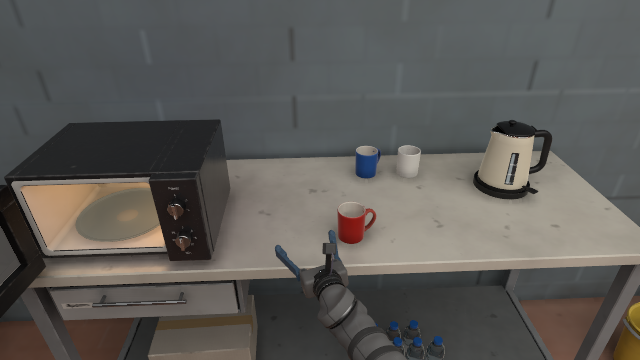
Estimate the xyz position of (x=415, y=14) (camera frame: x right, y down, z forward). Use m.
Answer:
(0.319, -0.553, 1.361)

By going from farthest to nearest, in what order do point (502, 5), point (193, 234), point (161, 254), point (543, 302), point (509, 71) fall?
point (543, 302) > point (509, 71) > point (502, 5) > point (161, 254) > point (193, 234)

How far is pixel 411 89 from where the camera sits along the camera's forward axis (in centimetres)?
149.6

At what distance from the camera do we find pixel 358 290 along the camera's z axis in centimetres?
202.1

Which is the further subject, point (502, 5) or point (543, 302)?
point (543, 302)

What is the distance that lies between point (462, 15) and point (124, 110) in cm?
123.6

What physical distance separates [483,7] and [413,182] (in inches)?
24.73

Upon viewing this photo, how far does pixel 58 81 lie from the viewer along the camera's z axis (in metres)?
1.423

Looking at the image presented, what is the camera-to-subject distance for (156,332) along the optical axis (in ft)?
5.015

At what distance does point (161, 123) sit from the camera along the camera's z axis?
122.8 cm

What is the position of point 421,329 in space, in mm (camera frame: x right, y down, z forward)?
(441, 650, 1771)

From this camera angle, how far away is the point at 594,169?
5.621 feet

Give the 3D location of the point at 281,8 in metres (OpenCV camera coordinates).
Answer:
(-0.126, -0.561, 1.333)

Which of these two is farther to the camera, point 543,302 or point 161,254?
point 543,302

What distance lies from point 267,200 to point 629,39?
1.389 metres

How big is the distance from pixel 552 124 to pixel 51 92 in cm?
187.0

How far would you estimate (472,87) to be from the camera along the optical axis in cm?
150.2

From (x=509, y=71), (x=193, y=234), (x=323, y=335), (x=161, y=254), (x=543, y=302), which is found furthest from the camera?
(x=543, y=302)

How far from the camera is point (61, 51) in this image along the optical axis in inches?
53.99

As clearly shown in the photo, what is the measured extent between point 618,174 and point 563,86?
532 mm

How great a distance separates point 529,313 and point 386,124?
127.8 cm

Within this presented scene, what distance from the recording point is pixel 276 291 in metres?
1.999

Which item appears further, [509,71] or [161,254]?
[509,71]
